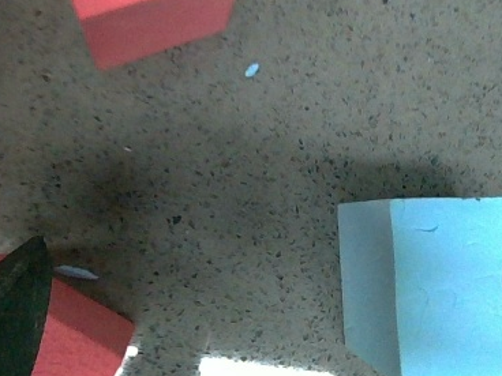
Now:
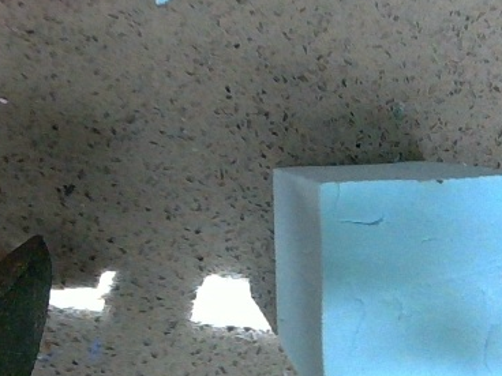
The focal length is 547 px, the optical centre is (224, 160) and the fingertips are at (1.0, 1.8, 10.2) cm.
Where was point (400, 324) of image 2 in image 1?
[455, 310]
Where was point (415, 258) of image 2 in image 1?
[463, 258]
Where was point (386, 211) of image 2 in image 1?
[439, 221]
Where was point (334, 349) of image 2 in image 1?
[406, 328]
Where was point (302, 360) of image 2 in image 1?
[374, 348]
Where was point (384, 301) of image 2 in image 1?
[442, 291]
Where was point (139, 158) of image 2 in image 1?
[232, 195]
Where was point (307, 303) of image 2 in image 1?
[378, 299]
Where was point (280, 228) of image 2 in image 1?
[346, 249]
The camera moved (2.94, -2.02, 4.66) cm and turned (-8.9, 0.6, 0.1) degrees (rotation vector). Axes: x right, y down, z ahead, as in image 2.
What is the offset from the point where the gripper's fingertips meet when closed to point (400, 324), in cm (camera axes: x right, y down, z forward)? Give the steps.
Same point in image 1: (455, 310)
Lens distortion: small
With the camera's turn undone = (455, 310) rotated by (8.9, -0.6, -0.1) degrees = (442, 221)
Shift in y = 221 - 324 = -103 px
Pixels from centre = 221 - 160 = 61 px
Depth = (focal length * move down - pixels from centre * move ahead) / shift = (547 * (-2.02) - 61 * 4.66) / (-103) = (-1104.94 - 284.26) / (-103) = -1389.2 / (-103) = 13.5 cm
Right of the camera = (x - centre x) * depth / focal length = (400 - 224) * 13.5 / 547 = 4.3 cm
Down from the camera = (y - centre y) * depth / focal length = (324 - 160) * 13.5 / 547 = 4.0 cm
Offset = (right, down, depth) - fingertips = (4.3, 4.0, 13.5) - (1.0, 1.8, 10.2) = (3.3, 2.2, 3.3) cm
Would the fingertips close on that exact spot? no
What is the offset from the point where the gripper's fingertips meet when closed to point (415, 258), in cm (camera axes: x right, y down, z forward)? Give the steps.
Same point in image 1: (463, 258)
Lens distortion: small
With the camera's turn undone = (463, 258) rotated by (8.9, -0.6, -0.1) degrees = (453, 171)
Shift in y = 171 - 258 = -87 px
Pixels from centre = 171 - 160 = 11 px
Depth = (focal length * move down - pixels from centre * move ahead) / shift = (547 * (-2.02) - 11 * 4.66) / (-87) = (-1104.94 - 51.26) / (-87) = -1156.2 / (-87) = 13.3 cm
Right of the camera = (x - centre x) * depth / focal length = (415 - 224) * 13.3 / 547 = 4.6 cm
Down from the camera = (y - centre y) * depth / focal length = (258 - 160) * 13.3 / 547 = 2.4 cm
Offset = (right, down, depth) - fingertips = (4.6, 2.4, 13.3) - (1.0, 1.8, 10.2) = (3.6, 0.6, 3.1) cm
Would the fingertips close on that exact spot? no
